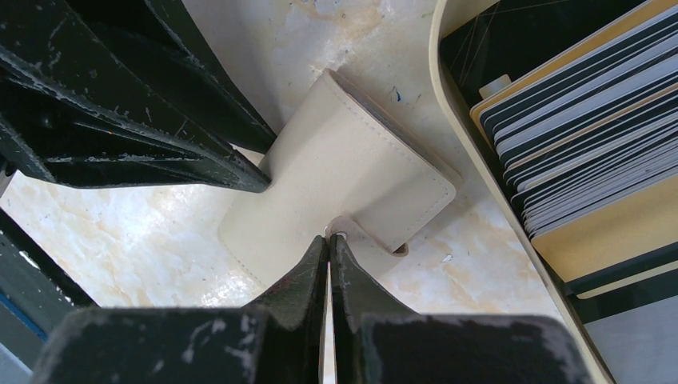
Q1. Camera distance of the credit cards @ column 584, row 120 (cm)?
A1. 11.1cm

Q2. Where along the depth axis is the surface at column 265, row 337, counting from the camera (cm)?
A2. 3.3cm

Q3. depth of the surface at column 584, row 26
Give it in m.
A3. 0.109m

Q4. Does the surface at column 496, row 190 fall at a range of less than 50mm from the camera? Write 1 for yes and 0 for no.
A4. 0

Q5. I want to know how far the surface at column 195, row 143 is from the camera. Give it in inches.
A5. 4.6in

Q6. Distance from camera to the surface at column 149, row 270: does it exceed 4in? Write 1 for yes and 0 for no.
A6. 1

